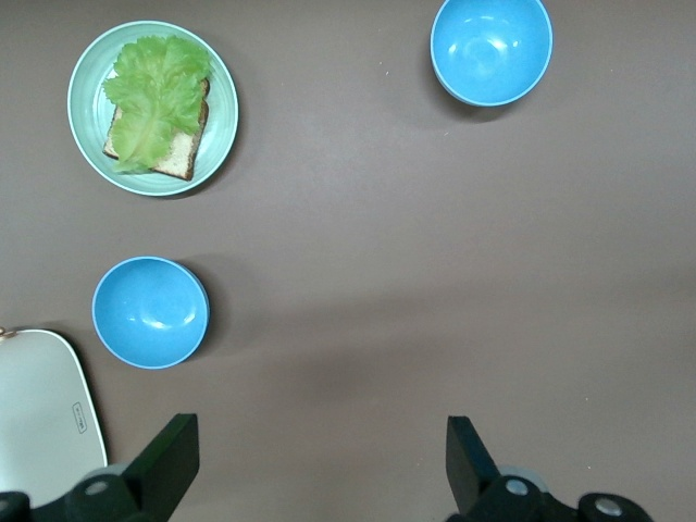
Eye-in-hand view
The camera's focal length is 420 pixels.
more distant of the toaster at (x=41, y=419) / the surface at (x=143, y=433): surface at (x=143, y=433)
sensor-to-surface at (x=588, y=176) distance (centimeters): 52
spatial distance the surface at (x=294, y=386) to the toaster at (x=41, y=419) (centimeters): 29
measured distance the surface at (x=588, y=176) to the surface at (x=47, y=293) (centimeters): 70
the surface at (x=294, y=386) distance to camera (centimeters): 55
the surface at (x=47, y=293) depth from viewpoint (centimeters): 54
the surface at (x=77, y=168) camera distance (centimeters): 52
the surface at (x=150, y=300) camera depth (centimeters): 52
